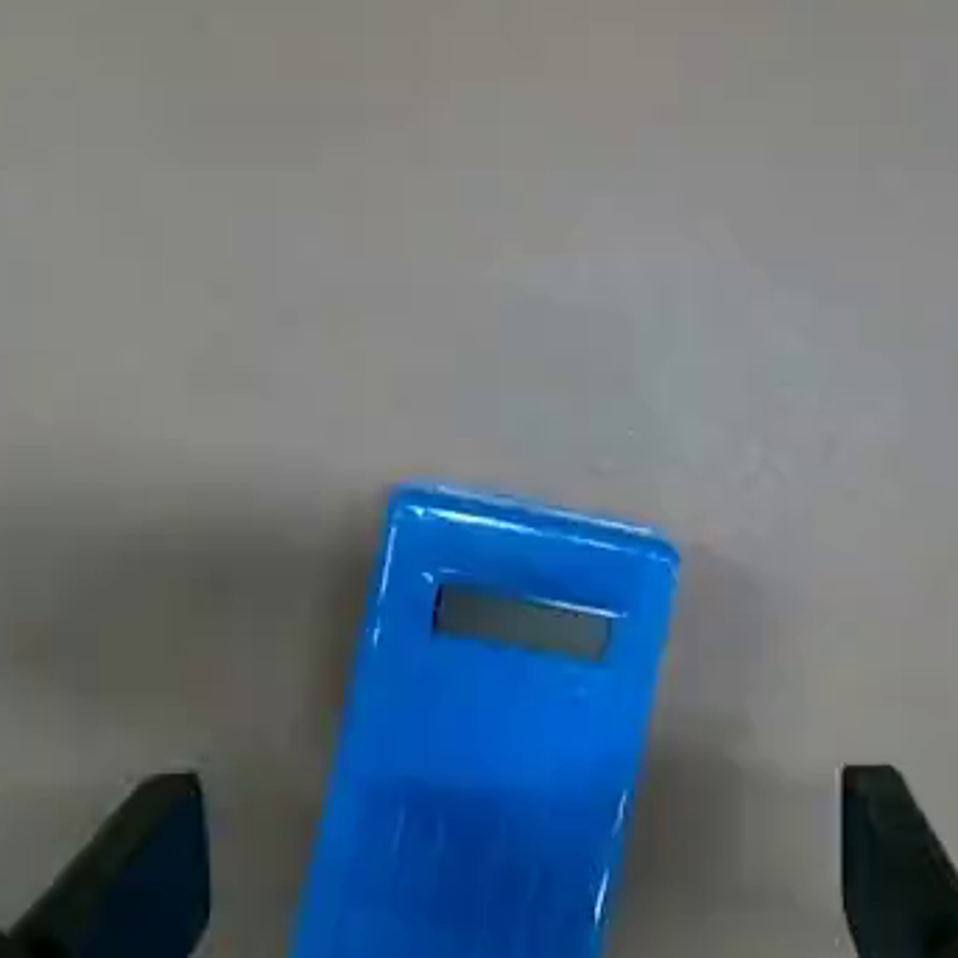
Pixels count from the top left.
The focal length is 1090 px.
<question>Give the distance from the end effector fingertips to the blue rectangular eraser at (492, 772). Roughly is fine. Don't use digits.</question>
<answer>Three centimetres.</answer>
